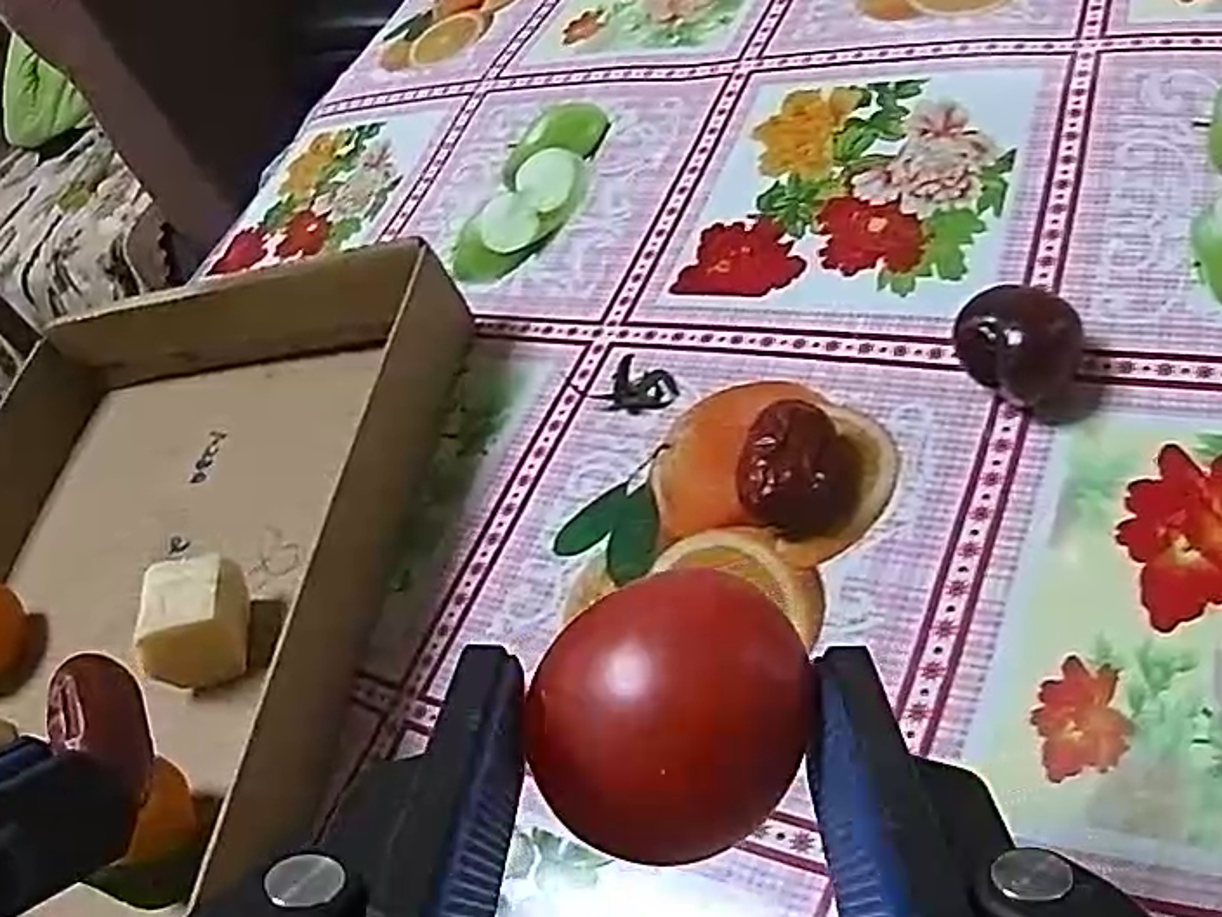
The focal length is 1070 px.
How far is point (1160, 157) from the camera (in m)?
0.26
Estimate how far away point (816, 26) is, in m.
0.36
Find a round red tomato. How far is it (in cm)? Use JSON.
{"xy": [674, 699], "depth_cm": 10.7}
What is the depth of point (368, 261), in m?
0.32
